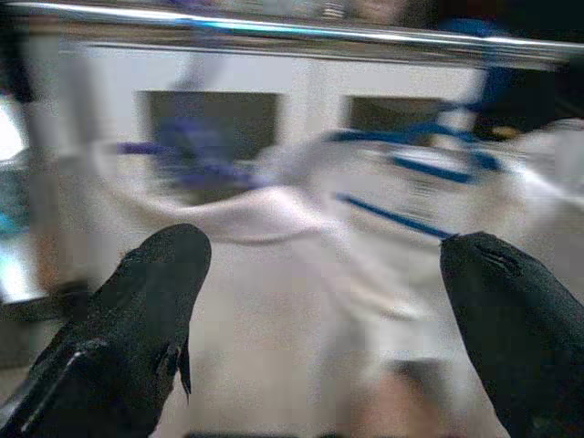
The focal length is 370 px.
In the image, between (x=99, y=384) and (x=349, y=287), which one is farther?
(x=349, y=287)

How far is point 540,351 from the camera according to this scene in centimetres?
6.3

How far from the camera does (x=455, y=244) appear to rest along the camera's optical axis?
0.306ft

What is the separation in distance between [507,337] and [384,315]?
13.3cm

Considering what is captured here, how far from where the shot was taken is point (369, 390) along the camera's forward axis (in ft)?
0.713

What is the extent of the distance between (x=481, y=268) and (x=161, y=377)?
0.070 m

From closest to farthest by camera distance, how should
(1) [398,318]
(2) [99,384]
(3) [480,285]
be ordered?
(2) [99,384]
(3) [480,285]
(1) [398,318]

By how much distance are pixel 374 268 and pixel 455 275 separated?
4.29 inches

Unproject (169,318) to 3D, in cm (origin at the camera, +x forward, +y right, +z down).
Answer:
(7.3, -2.5, 2.0)

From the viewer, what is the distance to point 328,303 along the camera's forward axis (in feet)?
0.725

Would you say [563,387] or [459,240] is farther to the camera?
[459,240]

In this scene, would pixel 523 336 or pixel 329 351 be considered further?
pixel 329 351

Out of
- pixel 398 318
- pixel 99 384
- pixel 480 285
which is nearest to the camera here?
pixel 99 384

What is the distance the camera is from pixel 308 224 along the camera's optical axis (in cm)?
20.7

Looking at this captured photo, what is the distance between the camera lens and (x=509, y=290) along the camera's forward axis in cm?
7.2

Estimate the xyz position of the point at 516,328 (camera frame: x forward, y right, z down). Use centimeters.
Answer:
(6.9, 4.1, 2.1)

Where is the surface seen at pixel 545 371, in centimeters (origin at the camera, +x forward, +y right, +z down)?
(6.2, 4.2, 2.6)

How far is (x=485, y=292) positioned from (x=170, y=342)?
0.067 meters

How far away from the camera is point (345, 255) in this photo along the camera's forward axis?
0.669 ft

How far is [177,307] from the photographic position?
77 mm

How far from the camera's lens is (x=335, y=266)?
20.9cm

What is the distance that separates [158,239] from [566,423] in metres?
0.085
